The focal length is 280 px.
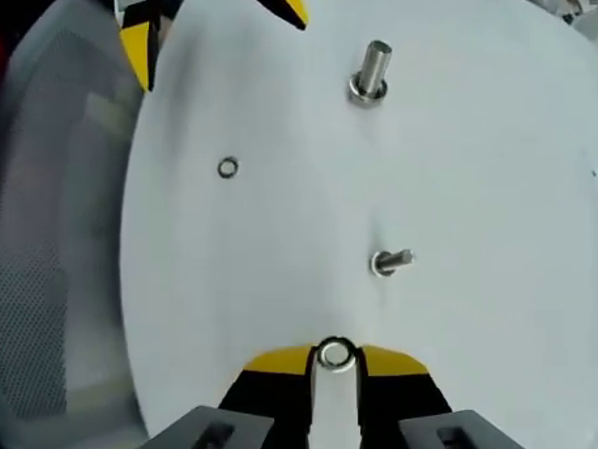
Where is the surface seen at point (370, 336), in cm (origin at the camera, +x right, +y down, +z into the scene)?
(5.3, 8.6, 19.6)

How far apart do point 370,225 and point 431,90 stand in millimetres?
165

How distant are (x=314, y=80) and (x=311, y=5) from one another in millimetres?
144

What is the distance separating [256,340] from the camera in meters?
0.197

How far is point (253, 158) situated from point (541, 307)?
317mm

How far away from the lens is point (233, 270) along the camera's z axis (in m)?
0.209

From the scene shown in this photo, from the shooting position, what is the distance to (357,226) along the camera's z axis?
0.701 feet

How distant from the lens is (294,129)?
0.233 m

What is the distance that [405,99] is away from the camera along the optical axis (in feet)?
0.783

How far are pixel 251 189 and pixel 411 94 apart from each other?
0.601 feet

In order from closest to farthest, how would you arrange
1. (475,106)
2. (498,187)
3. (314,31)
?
(498,187)
(475,106)
(314,31)

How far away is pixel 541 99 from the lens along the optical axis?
245 mm

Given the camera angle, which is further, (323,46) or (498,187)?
(323,46)

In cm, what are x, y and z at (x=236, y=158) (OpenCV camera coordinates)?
(-5.4, -5.6, 22.9)

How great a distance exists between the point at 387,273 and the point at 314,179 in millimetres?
94

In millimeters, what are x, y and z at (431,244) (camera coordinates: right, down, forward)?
(108, 17, 209)

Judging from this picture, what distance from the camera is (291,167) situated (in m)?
0.225

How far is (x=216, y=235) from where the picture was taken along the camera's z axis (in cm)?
21.5

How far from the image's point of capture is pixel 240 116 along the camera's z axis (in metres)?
0.238

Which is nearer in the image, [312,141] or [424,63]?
[312,141]

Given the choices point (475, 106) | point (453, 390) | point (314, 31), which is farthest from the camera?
point (314, 31)

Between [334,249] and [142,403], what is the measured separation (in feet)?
0.750
